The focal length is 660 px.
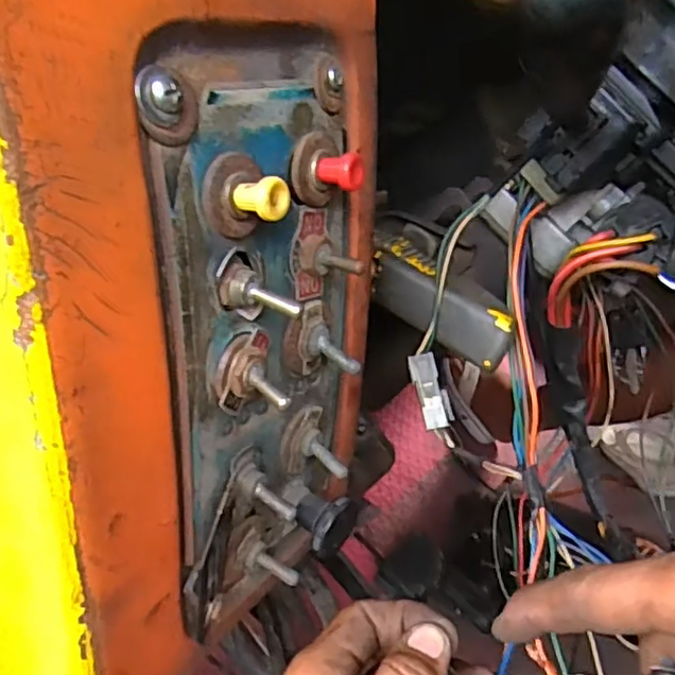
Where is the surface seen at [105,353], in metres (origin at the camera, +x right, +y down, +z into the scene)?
(-0.062, 0.004, 0.175)

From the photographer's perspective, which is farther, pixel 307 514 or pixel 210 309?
pixel 307 514

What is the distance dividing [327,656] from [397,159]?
420mm

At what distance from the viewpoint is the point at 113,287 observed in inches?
6.76

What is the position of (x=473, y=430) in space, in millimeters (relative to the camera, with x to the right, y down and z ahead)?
(240, 163, 1157)

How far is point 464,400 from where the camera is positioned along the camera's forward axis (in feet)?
3.761

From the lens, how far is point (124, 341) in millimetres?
179

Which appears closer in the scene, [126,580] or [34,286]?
[34,286]

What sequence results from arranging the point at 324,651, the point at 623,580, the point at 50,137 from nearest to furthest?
1. the point at 50,137
2. the point at 623,580
3. the point at 324,651

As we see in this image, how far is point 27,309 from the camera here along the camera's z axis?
154 mm

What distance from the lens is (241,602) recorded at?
28.4 centimetres

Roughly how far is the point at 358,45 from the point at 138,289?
5.05 inches

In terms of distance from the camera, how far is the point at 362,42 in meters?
0.242

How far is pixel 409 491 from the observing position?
3.284ft

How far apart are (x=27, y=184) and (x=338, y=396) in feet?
0.573

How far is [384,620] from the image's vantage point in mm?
285

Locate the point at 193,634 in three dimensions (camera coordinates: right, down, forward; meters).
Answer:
(-0.056, 0.115, 0.255)

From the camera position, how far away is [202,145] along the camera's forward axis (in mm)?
191

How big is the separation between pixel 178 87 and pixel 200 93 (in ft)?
0.042

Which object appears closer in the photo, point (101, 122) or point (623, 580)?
point (101, 122)

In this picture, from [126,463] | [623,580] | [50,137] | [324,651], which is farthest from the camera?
[324,651]

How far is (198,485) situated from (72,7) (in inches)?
5.78

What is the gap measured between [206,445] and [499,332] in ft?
0.479
